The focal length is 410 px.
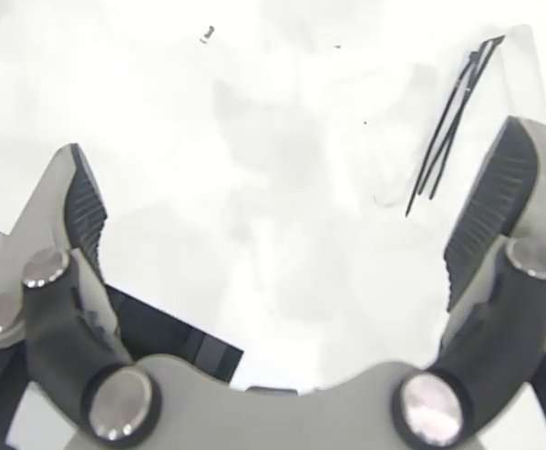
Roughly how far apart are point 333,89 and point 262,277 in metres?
0.136

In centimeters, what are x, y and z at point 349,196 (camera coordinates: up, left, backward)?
(2.0, -4.6, -24.7)

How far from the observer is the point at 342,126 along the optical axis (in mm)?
227

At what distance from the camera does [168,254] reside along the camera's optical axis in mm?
301

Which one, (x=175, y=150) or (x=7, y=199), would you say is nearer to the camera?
(x=175, y=150)

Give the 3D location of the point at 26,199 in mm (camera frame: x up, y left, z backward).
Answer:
(23, 182, -308)

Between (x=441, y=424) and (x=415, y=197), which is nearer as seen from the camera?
(x=441, y=424)

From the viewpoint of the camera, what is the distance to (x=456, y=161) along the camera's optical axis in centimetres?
22.2

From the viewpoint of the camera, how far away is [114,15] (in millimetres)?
225

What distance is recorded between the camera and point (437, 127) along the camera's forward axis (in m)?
0.214

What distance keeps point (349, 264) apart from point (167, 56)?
172 mm

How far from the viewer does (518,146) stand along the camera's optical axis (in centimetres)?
8.7

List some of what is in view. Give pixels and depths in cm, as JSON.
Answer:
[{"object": "tiny black scrap", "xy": [207, 36], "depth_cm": 21.9}]

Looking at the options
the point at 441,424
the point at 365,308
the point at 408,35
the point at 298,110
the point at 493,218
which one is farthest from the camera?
the point at 365,308

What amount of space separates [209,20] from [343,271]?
0.176 m

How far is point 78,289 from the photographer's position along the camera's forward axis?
8.9 centimetres

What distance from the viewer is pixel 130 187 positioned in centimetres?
28.2

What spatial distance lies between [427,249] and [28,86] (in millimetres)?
280
